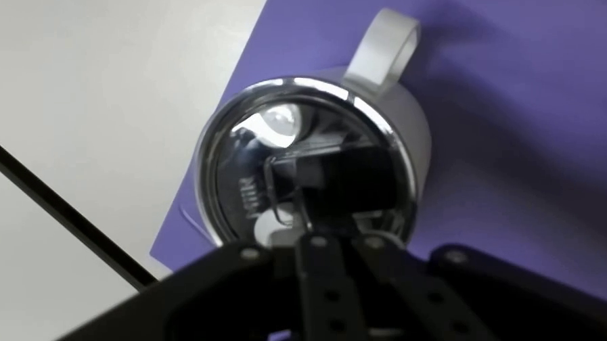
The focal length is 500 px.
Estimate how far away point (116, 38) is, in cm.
32.7
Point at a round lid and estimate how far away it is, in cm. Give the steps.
Position in the image: (304, 160)
Opposite edges: (197, 163), (408, 157)
Apparent size = √((408 − 197)² + (163 − 157)²) = 211 px
Real size ≈ 8.2 cm
Depth = focal length × real size ÷ apparent size = 500 × 8.2 ÷ 211 = 19.4 cm
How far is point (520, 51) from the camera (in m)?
0.235
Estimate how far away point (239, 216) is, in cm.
20.3
